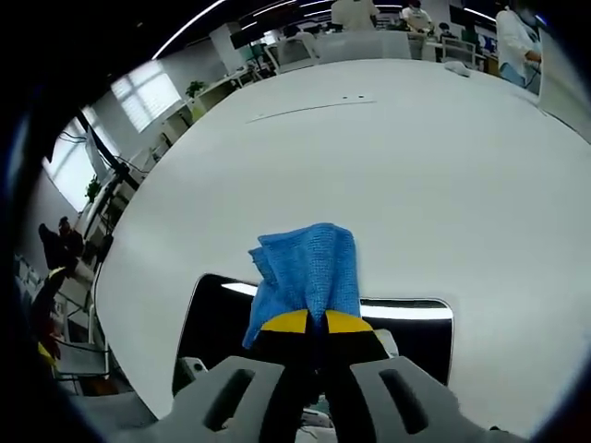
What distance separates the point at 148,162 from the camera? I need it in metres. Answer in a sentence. The camera sees the point at 148,162 at a depth of 3.110 metres.
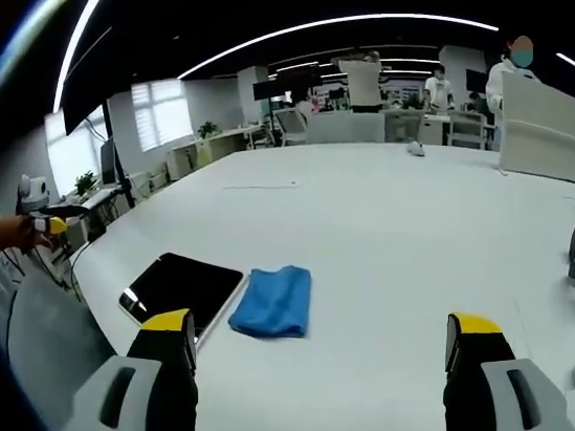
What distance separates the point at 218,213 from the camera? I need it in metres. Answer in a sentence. The camera sees the point at 218,213 at a depth of 0.560 metres.
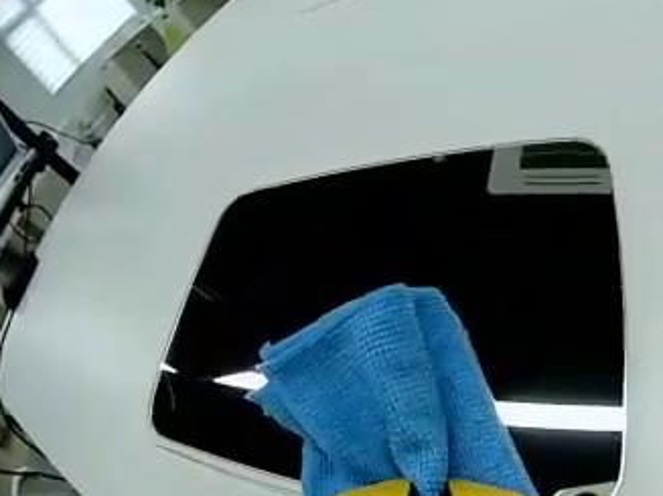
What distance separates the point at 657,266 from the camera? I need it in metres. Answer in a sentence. The camera sees the point at 657,266 at a depth of 0.125 metres.
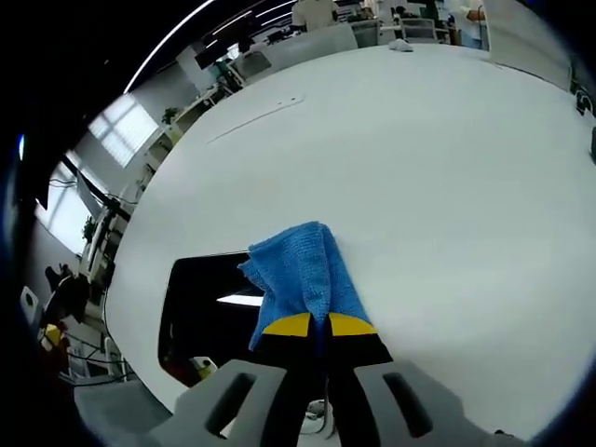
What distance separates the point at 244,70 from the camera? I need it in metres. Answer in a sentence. The camera sees the point at 244,70 at a depth of 1.325 metres.
